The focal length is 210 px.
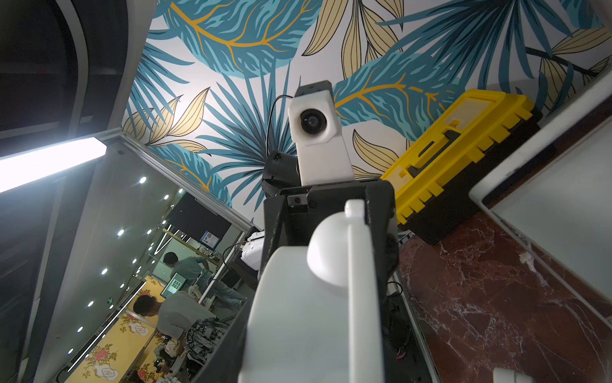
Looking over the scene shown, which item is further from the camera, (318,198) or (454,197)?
(454,197)

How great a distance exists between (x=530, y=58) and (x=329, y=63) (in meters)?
0.493

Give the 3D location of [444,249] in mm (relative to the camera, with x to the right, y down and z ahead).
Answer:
(373, 146, 557)

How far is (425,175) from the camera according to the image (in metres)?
0.506

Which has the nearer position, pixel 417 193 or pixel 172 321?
pixel 417 193

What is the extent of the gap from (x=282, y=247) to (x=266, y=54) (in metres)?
0.601

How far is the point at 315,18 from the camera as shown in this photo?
53.1cm

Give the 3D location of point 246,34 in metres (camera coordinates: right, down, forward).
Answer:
(-0.139, -0.373, 0.557)

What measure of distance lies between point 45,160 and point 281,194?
64.9 centimetres

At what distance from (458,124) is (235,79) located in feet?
1.921

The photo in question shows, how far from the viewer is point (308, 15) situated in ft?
1.739

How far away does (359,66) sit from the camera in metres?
0.567

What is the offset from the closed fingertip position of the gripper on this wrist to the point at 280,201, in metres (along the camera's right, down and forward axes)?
(-0.018, -0.041, 0.086)

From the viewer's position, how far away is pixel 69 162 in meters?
0.531

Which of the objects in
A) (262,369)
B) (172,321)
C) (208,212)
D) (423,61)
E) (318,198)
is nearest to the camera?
(262,369)

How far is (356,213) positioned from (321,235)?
1.6 centimetres

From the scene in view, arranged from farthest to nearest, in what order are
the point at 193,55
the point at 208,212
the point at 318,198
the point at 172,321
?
1. the point at 172,321
2. the point at 208,212
3. the point at 193,55
4. the point at 318,198

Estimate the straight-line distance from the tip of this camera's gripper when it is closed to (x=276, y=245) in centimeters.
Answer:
5.9

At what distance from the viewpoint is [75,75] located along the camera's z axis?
5.304 ft

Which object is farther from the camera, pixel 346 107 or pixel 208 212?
pixel 208 212

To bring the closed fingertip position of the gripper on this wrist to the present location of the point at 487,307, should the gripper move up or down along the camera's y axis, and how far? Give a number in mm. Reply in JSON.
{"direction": "down", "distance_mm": 163}

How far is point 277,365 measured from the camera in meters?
0.066

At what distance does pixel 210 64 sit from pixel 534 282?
842mm

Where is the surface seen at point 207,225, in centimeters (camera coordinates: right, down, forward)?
(-39.6, 14.7, 91.6)

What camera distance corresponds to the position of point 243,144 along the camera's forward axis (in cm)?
68.6

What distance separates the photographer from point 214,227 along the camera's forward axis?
927mm

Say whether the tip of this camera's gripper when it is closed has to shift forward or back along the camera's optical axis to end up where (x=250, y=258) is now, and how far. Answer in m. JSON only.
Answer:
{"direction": "forward", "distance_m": 0.322}
